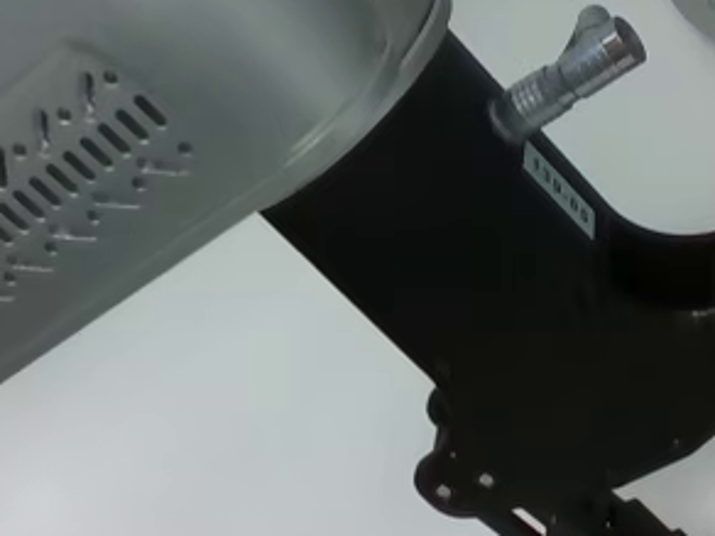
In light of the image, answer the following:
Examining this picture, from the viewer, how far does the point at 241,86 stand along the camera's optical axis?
181mm

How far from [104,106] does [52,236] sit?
24 millimetres

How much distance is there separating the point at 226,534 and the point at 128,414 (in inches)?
3.43

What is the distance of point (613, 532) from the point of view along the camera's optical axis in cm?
29.3

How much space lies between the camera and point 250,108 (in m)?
0.183

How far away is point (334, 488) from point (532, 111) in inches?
9.23

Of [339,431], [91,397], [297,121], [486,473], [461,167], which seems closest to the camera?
[297,121]

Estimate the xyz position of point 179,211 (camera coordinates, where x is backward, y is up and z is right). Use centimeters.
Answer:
(-19.6, 0.7, -2.4)

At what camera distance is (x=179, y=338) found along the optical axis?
53.5 cm

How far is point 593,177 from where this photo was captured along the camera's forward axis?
0.456 m

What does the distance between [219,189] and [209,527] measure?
0.284 m

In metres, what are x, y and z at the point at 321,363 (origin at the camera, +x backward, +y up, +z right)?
(-0.479, -0.031, -0.011)

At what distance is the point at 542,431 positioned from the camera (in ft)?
0.861

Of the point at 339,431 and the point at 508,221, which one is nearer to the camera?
the point at 508,221

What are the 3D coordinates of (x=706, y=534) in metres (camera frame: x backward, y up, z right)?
(-0.351, -0.062, 0.081)

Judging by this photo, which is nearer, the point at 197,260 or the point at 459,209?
the point at 459,209

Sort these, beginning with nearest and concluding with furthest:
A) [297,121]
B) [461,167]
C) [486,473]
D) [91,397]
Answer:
[297,121], [461,167], [486,473], [91,397]

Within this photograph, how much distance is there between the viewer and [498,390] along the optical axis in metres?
0.255

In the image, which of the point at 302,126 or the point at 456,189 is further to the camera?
the point at 456,189

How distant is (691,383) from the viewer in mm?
253

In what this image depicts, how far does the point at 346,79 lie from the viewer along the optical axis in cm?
18.7

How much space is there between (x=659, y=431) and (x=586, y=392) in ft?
0.054

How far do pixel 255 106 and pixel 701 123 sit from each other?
28.5 centimetres
